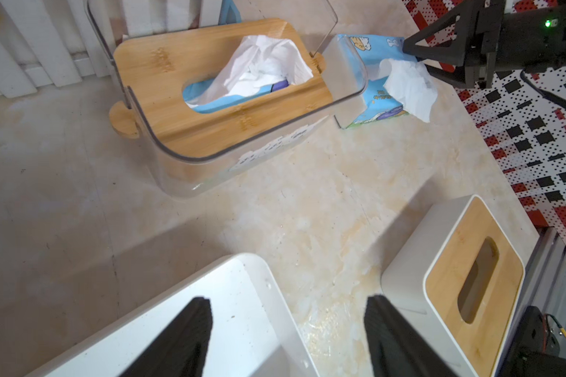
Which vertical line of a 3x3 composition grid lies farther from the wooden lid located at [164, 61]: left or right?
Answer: Right.
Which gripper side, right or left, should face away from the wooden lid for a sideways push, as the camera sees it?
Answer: Right.
